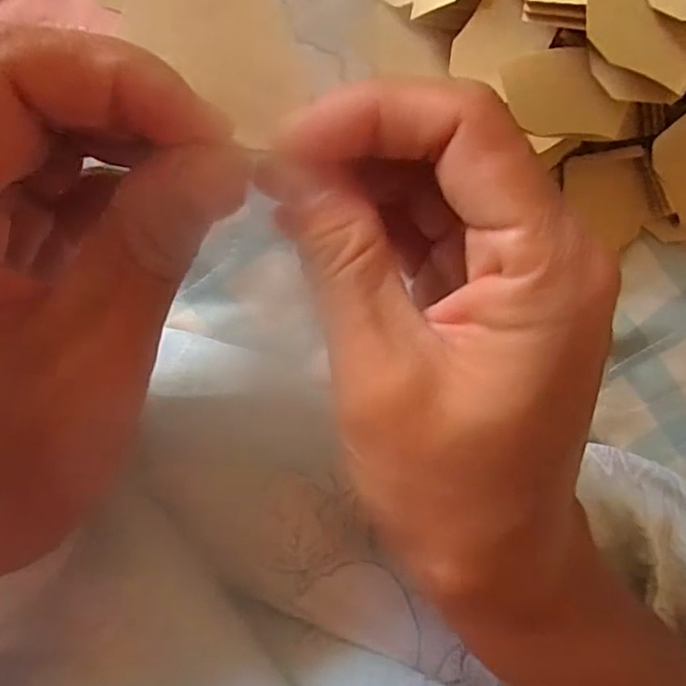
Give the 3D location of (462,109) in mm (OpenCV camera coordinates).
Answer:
(24, -46, 115)

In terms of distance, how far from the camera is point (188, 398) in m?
0.194

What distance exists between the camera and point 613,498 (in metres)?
0.220

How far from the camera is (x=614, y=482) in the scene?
22.0cm

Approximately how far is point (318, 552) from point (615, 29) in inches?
6.95

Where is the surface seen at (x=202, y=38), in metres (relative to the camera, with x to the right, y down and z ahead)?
(-0.047, -0.102, 0.201)

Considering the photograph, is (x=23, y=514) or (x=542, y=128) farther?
(x=542, y=128)

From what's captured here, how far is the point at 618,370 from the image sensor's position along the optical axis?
0.232 metres

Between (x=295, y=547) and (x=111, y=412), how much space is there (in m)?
0.076

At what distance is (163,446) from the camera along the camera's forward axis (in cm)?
18.6

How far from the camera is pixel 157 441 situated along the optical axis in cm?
18.6

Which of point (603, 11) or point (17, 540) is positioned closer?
point (17, 540)

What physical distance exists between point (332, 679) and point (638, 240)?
183mm

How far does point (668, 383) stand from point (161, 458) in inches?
7.35

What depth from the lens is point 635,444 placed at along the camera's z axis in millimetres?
240

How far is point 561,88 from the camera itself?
18.4 centimetres

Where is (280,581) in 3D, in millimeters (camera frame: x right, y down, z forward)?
(-18, 69, 186)

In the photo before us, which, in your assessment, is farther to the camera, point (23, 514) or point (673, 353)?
point (673, 353)

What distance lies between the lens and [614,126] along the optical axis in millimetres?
190

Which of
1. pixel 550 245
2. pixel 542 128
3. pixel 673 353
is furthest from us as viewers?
pixel 673 353

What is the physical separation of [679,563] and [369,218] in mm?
196

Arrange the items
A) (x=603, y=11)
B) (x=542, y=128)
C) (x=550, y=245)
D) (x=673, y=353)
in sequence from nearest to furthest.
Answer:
(x=550, y=245)
(x=603, y=11)
(x=542, y=128)
(x=673, y=353)

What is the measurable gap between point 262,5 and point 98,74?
4.71 inches
